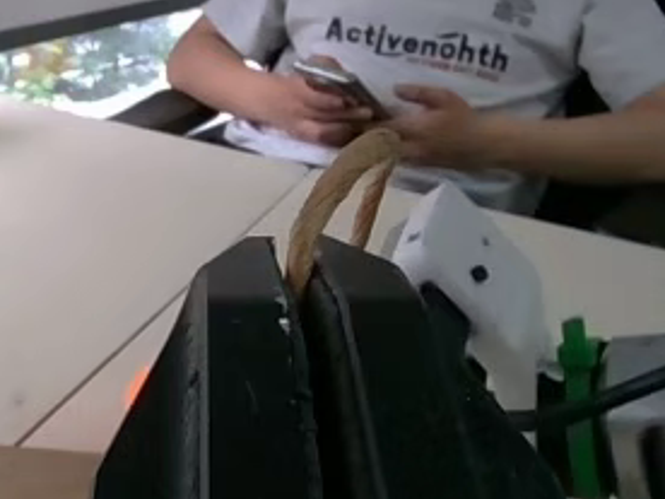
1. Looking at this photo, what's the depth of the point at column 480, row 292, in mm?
The depth is 307 mm.
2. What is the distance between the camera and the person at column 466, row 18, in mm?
Its depth is about 1136 mm.
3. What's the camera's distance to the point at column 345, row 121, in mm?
1027 mm or so.
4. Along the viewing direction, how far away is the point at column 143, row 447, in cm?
The point at column 143, row 447 sits about 6.9 cm away.
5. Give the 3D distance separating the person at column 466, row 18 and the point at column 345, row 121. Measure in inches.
roughly 8.8 in
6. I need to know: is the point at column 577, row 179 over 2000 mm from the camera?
No.
